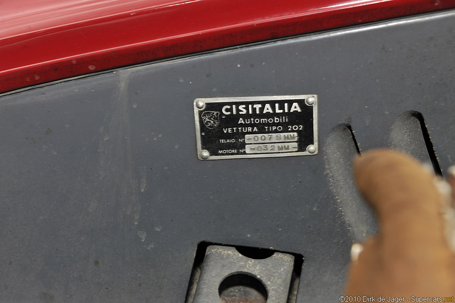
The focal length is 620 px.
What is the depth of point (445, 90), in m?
0.35
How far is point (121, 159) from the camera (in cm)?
36.7
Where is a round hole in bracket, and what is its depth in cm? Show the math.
Pixel: (254, 252)
Endpoints: (235, 248), (274, 253)
Size in pixels = sqrt((274 - 235)^2 + (253 - 248)^2) = 39 px
Physical size: about 2.5 cm
Distance from the camera = focal length * physical size / size in pixels = 620 * 2.5 / 39 = 39.7 cm
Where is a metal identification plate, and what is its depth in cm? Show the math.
Pixel: (256, 126)
Endpoints: (196, 129), (317, 124)
Size in pixels = sqrt((317 - 196)^2 + (129 - 124)^2) = 121 px
Physical size: about 7.1 cm
Distance from the camera = focal length * physical size / size in pixels = 620 * 7.1 / 121 = 36.4 cm
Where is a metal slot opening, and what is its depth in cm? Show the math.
Pixel: (414, 138)
Endpoints: (398, 116), (440, 175)
Size in pixels = sqrt((440 - 398)^2 + (175 - 116)^2) = 72 px
Physical size: about 4.2 cm
Distance from the camera = focal length * physical size / size in pixels = 620 * 4.2 / 72 = 36.2 cm
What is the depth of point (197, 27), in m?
0.35
